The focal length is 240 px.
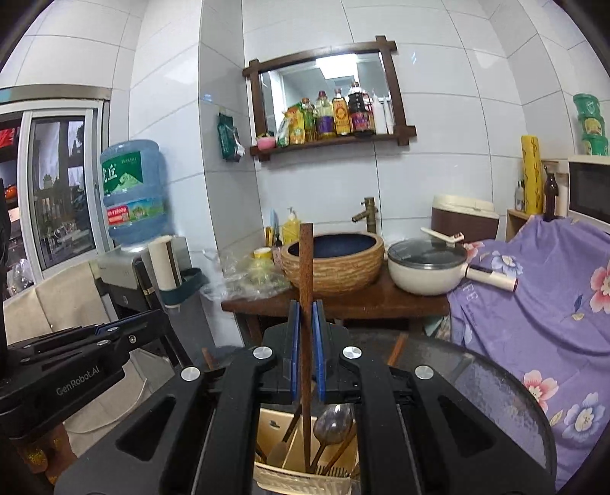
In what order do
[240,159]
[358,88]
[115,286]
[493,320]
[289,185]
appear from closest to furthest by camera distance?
[493,320], [115,286], [358,88], [240,159], [289,185]

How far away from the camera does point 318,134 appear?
0.942 m

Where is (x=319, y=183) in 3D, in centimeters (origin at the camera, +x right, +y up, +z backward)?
(7.1, 29.2, -107.6)

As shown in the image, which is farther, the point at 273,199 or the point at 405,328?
the point at 273,199

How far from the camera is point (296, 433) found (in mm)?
198

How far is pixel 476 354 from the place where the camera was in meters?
0.379

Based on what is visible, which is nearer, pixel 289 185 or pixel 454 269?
pixel 454 269

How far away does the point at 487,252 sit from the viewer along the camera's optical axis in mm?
614

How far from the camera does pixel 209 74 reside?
0.726 metres

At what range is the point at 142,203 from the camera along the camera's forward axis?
68.3 cm

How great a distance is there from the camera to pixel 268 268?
0.889 metres

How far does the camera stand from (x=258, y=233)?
115.7 cm

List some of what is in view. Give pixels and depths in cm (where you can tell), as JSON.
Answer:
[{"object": "brown wooden chopstick", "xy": [305, 266], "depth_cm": 11.9}, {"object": "spatula", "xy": [280, 449]}, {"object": "metal spoon", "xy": [333, 421], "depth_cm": 18.6}]

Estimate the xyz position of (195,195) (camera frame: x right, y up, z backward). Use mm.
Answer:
(-409, 188, -803)

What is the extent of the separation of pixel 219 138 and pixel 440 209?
3.013 feet

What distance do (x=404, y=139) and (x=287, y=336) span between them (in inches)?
40.60

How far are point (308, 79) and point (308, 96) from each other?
101 mm

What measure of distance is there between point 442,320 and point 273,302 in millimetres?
567
